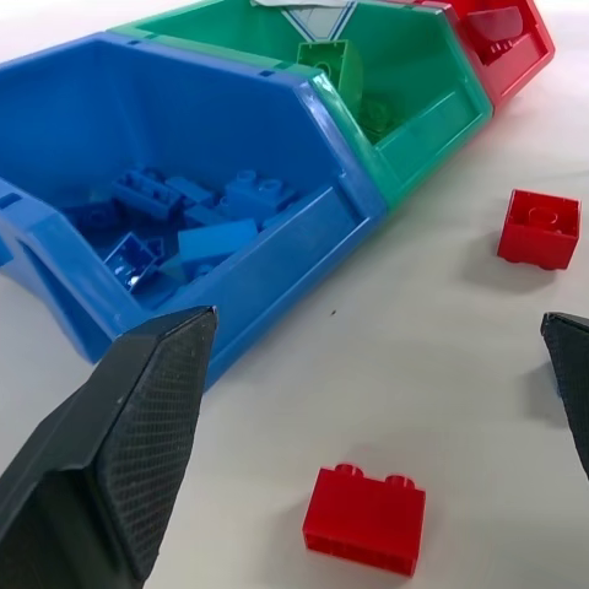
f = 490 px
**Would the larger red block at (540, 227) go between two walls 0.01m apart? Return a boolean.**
false

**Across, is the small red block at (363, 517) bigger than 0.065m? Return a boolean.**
false

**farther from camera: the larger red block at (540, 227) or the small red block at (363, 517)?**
The larger red block, I'd say.

